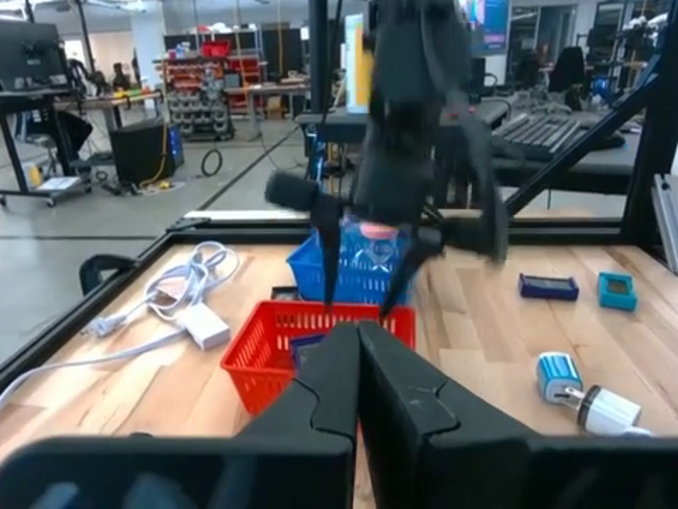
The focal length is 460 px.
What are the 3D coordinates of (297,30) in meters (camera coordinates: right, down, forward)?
(-0.440, -2.336, 4.762)

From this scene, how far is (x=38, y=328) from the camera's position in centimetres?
211.8

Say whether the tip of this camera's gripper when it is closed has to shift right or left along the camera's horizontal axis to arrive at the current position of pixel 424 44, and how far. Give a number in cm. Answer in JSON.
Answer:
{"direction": "right", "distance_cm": 4.9}

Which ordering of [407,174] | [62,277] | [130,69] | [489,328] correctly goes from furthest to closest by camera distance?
[130,69], [62,277], [489,328], [407,174]

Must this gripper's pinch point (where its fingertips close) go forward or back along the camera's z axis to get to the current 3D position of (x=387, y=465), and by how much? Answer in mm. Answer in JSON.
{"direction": "back", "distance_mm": 33}

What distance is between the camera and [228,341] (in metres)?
0.488

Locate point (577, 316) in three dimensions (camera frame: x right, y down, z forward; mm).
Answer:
(263, 68, 519)

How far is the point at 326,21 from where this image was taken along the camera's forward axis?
110.2 cm

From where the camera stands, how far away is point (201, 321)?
0.496 metres

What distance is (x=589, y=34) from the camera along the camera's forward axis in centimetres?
392.6

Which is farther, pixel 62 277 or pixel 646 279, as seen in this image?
pixel 62 277

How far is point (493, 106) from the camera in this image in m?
1.165

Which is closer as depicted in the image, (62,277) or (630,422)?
(630,422)

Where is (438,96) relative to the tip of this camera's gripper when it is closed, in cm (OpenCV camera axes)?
(5.9, -12.1, 18.8)

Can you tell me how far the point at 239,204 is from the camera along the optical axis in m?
3.633

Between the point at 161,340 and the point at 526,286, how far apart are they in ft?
1.404

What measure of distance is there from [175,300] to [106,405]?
176 millimetres

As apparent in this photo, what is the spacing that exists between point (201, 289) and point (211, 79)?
4.782 metres

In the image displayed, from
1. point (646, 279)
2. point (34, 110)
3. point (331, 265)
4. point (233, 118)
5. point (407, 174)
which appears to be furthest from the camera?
point (233, 118)

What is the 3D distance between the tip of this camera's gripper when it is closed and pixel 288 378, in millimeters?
255

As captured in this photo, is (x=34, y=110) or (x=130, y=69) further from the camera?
(x=130, y=69)

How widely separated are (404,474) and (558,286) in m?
0.552

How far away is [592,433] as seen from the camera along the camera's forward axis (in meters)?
0.358

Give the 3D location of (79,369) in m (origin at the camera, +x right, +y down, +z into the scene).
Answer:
(-0.264, 0.117, 0.448)

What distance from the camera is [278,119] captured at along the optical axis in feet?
17.470

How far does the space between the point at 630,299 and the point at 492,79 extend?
101.0 cm

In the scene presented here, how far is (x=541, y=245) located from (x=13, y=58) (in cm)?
413.4
